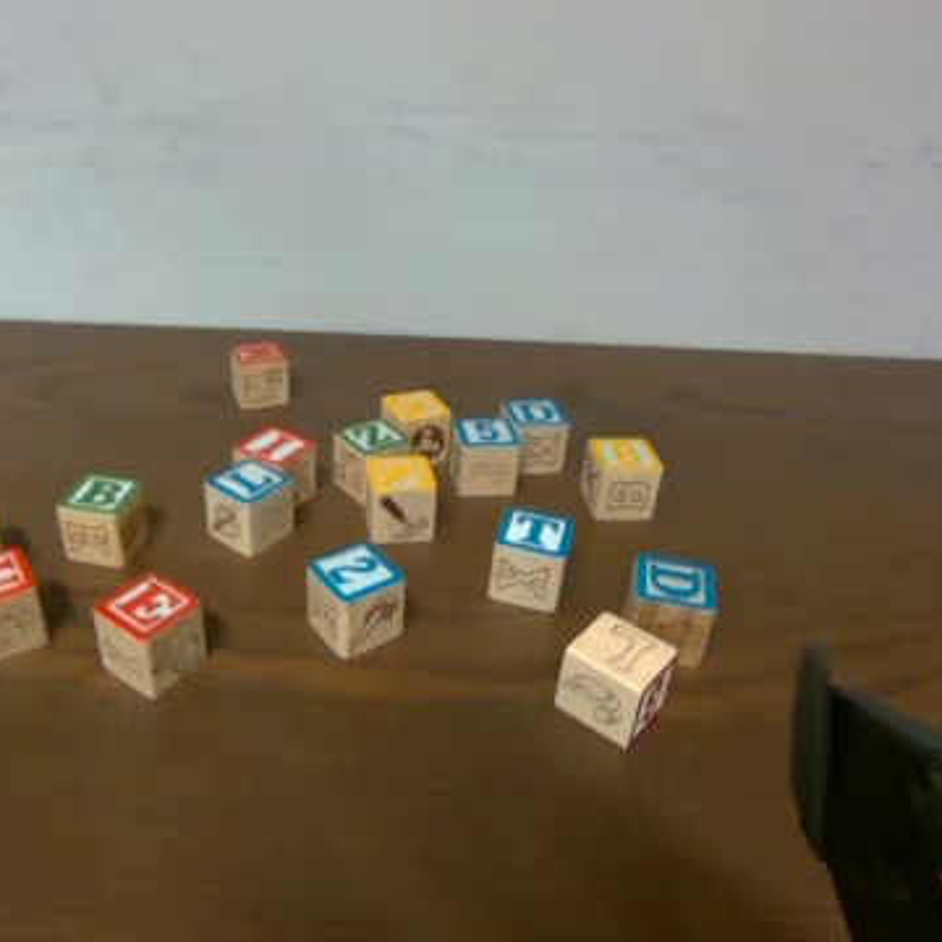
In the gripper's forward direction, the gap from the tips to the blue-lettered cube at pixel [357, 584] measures 8.3in.
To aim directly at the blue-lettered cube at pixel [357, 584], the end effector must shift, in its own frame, down.
